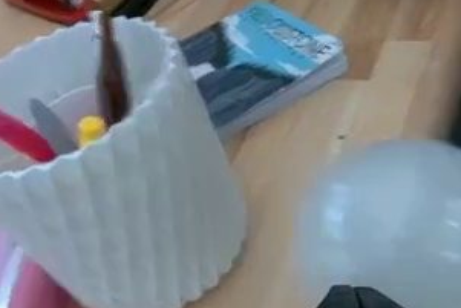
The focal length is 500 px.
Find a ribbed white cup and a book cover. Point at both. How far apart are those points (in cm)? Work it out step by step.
Ribbed white cup: pixel (124, 213), depth ≈ 21.4 cm
Book cover: pixel (256, 51), depth ≈ 41.1 cm
Difference across the image ≈ 14.5 cm
Depth difference = 41.1 − 21.4 = 19.7 cm
Total distance = √(difference across the image² + depth difference²) = √(14.5² + 19.7²) = 24.5 cm
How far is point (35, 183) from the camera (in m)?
0.19
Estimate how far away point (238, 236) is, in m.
0.28
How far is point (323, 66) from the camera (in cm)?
37.3
